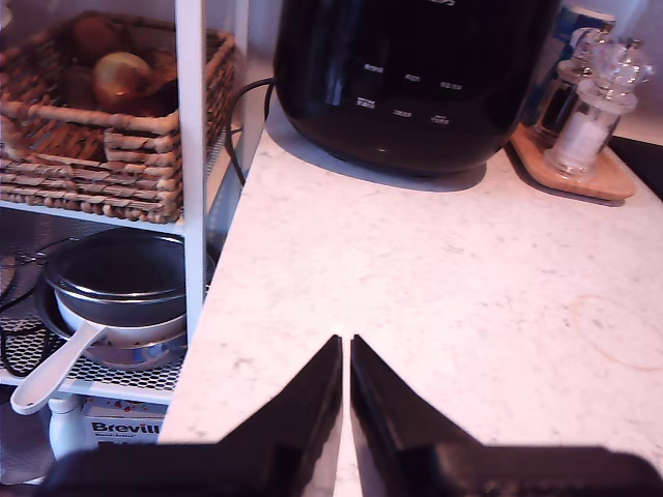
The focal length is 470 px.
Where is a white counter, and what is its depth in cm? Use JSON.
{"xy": [435, 281], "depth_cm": 34.0}
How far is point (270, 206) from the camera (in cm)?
37.8
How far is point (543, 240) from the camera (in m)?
0.414
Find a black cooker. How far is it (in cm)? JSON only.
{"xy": [414, 72], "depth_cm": 36.4}
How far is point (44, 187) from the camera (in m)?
0.447
